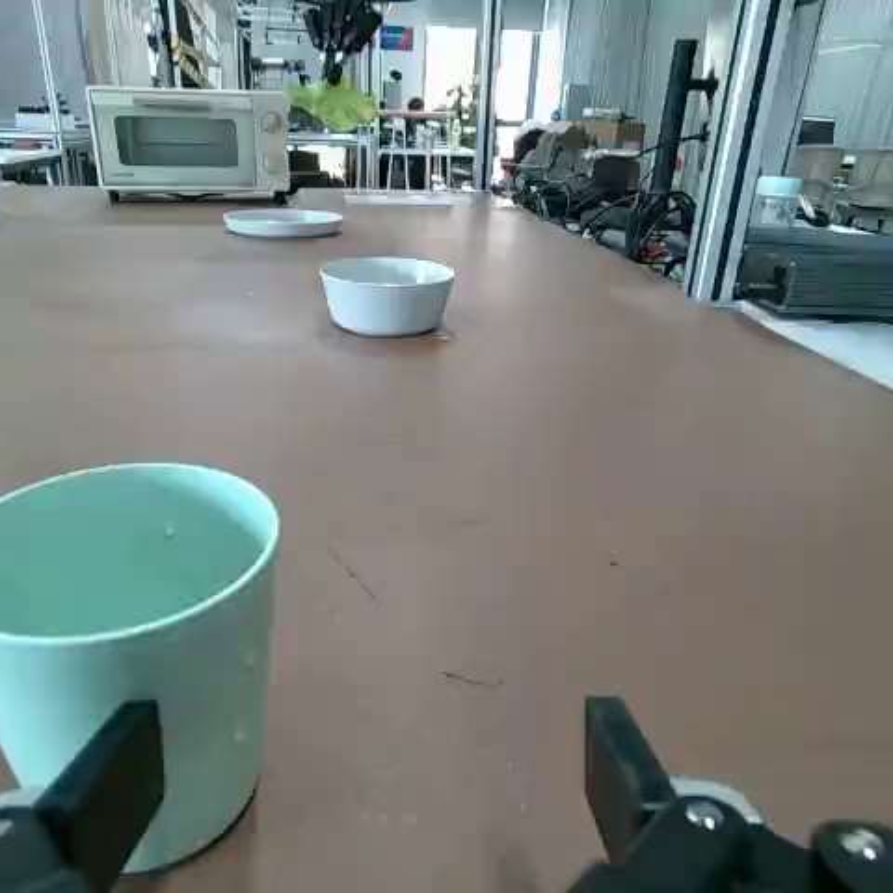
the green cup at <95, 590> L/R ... Left.
